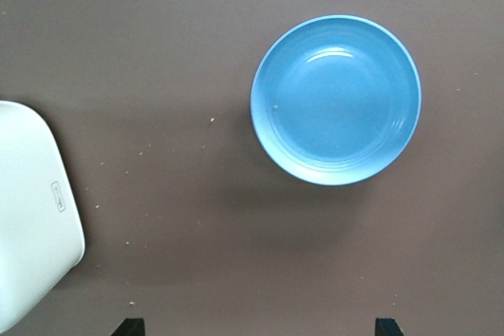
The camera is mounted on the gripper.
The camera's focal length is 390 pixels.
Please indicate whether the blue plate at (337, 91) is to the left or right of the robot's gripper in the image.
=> right
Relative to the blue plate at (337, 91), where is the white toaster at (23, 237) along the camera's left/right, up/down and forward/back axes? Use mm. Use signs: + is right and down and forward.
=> [-336, 165, -65]
